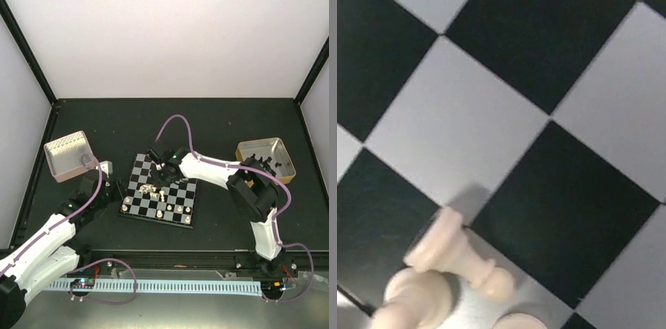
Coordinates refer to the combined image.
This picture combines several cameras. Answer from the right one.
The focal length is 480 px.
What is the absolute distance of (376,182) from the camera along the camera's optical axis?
113mm

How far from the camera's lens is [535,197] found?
10.9cm

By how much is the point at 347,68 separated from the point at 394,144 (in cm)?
2.1

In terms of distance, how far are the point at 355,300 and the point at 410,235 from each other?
0.85 inches

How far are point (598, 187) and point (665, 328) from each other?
0.04m

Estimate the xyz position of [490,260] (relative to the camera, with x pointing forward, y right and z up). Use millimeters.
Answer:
(104, -2, -21)

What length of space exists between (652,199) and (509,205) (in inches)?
1.25

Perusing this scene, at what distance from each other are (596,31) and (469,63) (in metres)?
0.03

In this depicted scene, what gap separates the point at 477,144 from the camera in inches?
4.34

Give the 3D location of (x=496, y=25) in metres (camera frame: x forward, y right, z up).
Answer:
(0.110, -0.001, 0.031)

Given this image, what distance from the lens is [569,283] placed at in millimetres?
107

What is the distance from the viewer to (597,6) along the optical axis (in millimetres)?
107

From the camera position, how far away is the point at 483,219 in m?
0.11

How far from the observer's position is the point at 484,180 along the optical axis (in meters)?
0.11

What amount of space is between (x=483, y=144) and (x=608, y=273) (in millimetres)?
41

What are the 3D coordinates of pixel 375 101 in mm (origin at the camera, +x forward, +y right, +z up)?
(114, -30, 15)

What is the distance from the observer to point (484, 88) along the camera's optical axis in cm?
11.0

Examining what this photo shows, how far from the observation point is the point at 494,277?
102 millimetres
